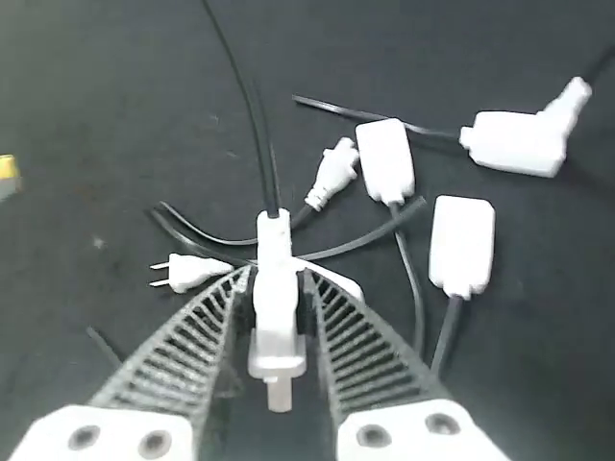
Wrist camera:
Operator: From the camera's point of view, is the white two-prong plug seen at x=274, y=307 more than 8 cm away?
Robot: yep
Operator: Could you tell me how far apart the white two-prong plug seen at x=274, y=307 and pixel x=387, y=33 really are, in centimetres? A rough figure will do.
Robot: about 32 cm
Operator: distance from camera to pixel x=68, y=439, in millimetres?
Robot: about 71 mm
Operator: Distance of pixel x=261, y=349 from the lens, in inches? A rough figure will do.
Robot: about 5 in
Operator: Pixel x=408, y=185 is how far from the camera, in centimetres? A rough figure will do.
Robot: about 28 cm
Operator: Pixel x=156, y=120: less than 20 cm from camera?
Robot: nope
